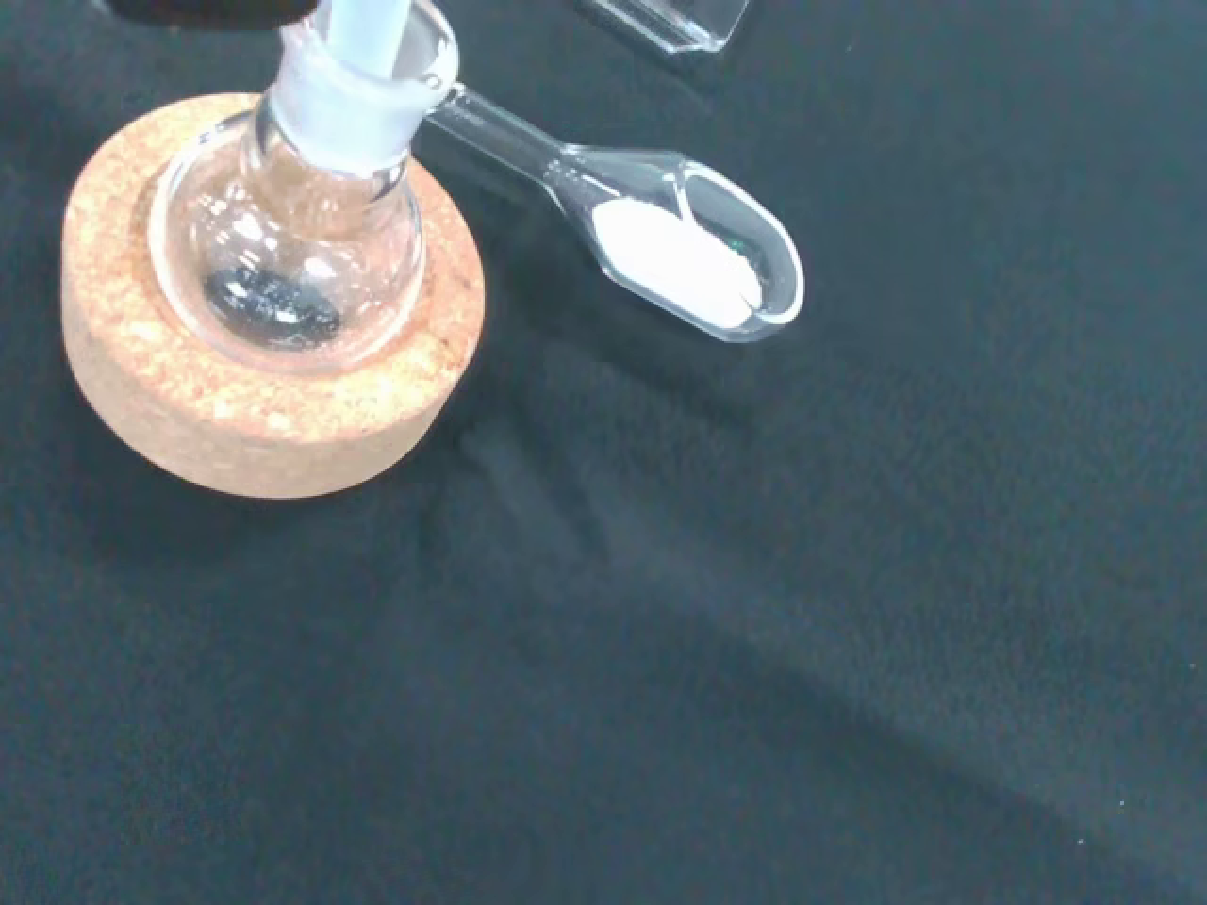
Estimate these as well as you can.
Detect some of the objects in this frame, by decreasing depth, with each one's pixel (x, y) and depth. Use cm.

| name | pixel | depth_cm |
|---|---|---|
| white powder | [679, 263] | 29.4 |
| glass weighing funnel | [666, 227] | 29.1 |
| cork ring stand | [202, 417] | 20.7 |
| round-bottom glass flask | [287, 236] | 20.7 |

